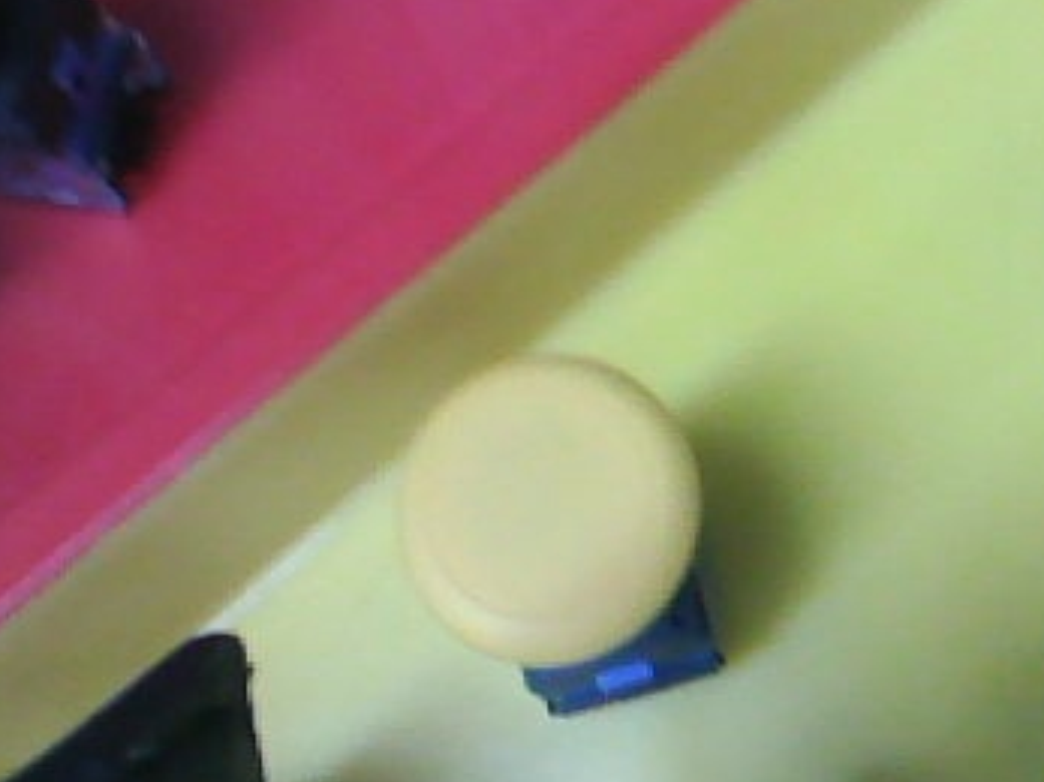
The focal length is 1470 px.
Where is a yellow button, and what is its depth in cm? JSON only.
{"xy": [546, 476], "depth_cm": 18.2}
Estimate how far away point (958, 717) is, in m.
0.237
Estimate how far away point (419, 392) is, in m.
0.258
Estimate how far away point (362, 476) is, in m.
0.260
